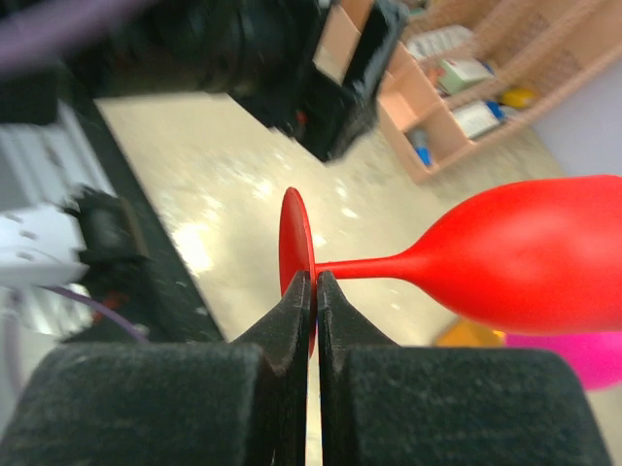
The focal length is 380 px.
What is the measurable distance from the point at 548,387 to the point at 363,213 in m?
0.571

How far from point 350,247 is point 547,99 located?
401mm

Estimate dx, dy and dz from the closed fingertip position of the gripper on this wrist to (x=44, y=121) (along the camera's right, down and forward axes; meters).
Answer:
(-0.108, -0.062, 0.000)

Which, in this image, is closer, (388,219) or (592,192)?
(592,192)

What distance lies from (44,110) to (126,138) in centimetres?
43.3

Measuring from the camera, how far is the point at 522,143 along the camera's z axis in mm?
739

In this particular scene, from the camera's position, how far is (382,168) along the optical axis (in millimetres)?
633

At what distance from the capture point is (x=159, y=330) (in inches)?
18.28

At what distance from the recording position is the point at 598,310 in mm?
165

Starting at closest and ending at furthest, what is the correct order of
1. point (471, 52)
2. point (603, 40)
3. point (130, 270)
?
1. point (130, 270)
2. point (603, 40)
3. point (471, 52)

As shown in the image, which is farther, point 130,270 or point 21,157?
point 21,157

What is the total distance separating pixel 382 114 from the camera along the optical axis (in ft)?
2.065

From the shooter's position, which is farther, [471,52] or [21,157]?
[471,52]

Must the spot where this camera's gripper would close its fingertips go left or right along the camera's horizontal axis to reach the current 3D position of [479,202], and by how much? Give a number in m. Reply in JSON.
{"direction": "right", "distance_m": 0.078}

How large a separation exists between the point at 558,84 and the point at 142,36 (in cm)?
75.2

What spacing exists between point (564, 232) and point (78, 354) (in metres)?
0.181

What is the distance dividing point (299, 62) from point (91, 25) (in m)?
0.114

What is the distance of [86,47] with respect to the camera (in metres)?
0.147

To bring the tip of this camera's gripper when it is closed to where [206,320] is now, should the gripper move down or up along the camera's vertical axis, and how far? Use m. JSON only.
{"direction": "down", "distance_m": 0.091}

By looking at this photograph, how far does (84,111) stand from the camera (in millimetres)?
531

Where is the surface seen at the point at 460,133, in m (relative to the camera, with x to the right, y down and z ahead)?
(0.221, -0.163, 0.589)

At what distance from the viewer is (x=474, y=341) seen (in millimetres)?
560

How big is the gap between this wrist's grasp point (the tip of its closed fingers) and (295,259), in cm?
1.9

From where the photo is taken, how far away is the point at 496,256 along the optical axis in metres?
0.165

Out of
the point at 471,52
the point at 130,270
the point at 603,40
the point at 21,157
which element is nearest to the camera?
the point at 130,270

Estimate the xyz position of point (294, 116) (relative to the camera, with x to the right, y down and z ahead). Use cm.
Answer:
(-1.5, -7.9, 24.5)

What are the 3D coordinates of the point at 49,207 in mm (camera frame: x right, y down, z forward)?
(-234, -27, 329)
